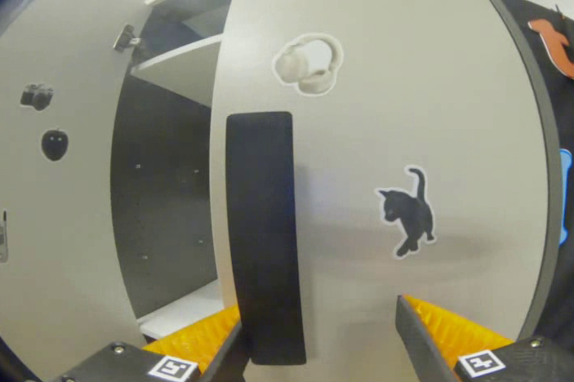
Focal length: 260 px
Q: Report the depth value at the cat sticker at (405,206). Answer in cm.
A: ~15.0 cm.
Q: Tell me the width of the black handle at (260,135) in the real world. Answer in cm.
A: ~3.0 cm.
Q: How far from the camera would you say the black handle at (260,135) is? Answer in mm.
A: ~113 mm.
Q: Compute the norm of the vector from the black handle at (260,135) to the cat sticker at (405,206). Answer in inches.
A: ~3.7 in.
